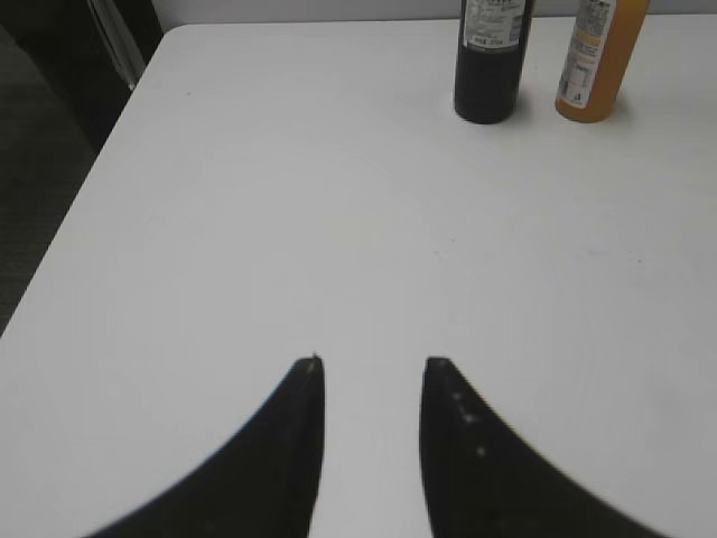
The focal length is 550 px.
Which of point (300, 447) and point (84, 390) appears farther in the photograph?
point (84, 390)

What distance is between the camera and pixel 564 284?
0.403 metres

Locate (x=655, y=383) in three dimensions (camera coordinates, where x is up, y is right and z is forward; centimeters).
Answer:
(-8.2, 18.4, 34.7)

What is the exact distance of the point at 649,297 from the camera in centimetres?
39.1

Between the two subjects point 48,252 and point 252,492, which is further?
point 48,252

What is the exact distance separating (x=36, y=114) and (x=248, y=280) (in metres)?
1.779

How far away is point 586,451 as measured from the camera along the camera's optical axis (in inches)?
12.70

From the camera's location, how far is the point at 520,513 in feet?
0.216

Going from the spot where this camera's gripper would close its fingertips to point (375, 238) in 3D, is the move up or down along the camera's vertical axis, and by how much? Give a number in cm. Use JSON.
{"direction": "up", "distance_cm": 4.5}

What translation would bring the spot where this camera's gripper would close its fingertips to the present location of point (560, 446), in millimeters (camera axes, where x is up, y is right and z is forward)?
(-81, 115, 205)

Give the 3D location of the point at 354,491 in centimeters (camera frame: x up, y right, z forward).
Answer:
(-13.6, -0.4, 31.5)

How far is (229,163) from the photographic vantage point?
0.513m

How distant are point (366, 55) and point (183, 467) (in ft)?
1.553

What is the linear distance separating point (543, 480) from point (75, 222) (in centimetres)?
48.2

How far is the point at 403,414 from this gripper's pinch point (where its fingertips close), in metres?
0.235

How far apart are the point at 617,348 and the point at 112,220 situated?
405 millimetres

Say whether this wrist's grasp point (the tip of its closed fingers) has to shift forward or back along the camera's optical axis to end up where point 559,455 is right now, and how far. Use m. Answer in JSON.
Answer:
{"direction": "forward", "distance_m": 0.202}

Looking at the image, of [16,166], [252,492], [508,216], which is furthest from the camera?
[16,166]

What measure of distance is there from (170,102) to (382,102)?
22.3cm

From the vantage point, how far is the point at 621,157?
491mm

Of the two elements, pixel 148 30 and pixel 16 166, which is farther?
pixel 16 166

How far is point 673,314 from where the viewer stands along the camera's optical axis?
38.0 centimetres

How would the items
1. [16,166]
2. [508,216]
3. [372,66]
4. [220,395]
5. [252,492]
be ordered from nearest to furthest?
[252,492] → [220,395] → [508,216] → [372,66] → [16,166]

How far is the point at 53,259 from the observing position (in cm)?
44.5

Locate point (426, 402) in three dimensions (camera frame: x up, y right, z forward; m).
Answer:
(-0.030, 0.013, 0.109)

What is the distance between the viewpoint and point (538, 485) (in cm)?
7.2

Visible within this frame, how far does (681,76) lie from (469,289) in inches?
14.25
